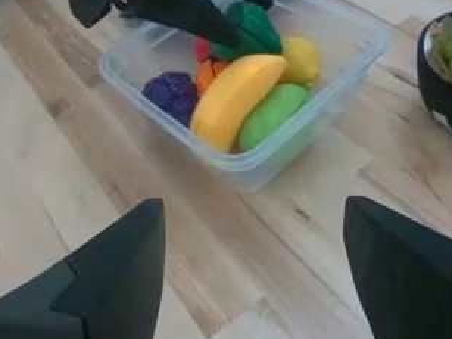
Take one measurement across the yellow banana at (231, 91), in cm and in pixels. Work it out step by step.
Real size ≈ 3.7 cm
Opposite edges: (213, 79), (255, 108)
Size in pixels = √((255 − 213)² + (108 − 79)²) = 51 px
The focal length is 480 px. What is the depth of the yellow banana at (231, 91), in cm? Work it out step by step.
Distance from the camera = focal length × real size ÷ size in pixels = 480 × 3.7 ÷ 51 = 34.8 cm
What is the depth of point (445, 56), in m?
0.32
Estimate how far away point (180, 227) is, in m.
0.35
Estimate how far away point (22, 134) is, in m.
0.43
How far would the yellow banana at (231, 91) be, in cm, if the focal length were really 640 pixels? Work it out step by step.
Distance from the camera = focal length × real size ÷ size in pixels = 640 × 3.7 ÷ 51 = 46.4 cm
